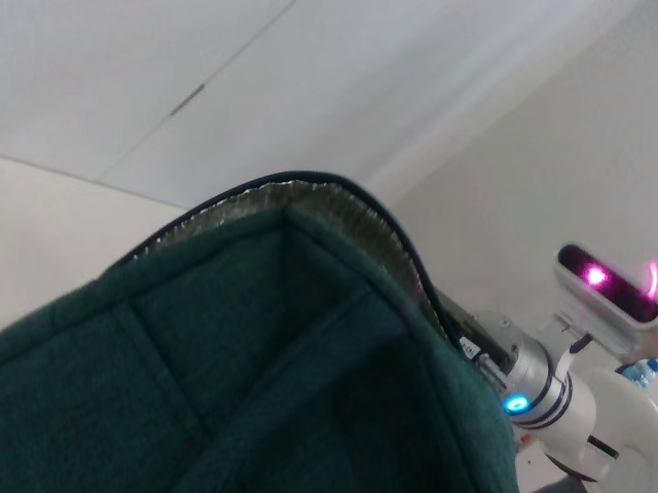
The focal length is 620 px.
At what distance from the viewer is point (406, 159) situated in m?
1.37

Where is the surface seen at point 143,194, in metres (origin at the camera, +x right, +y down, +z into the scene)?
(-0.203, -0.063, 0.714)

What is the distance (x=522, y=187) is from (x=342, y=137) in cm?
88.4

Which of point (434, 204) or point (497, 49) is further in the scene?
point (434, 204)

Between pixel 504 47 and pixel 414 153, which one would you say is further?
pixel 414 153

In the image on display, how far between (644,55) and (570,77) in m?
0.18

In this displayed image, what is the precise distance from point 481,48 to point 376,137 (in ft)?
0.74

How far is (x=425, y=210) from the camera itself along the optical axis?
5.733 feet

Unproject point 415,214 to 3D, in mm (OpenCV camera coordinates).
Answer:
(261, -100, 1752)

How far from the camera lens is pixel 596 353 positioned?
168.1 centimetres

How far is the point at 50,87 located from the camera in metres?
0.47

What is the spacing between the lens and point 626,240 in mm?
1660

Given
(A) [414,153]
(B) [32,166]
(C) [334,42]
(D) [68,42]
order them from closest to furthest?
(D) [68,42], (B) [32,166], (C) [334,42], (A) [414,153]

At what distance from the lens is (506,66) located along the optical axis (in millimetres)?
1257

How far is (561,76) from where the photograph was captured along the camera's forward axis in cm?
166.6

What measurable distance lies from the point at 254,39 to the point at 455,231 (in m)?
1.24

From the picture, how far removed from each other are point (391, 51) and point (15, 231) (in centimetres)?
53.7

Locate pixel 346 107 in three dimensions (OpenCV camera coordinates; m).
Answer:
(0.034, -0.200, 0.881)

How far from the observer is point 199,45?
1.786ft

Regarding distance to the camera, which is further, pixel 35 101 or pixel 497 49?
pixel 497 49

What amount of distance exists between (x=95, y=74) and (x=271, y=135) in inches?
12.88

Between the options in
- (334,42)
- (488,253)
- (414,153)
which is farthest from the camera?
(488,253)

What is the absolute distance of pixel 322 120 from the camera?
0.86 metres
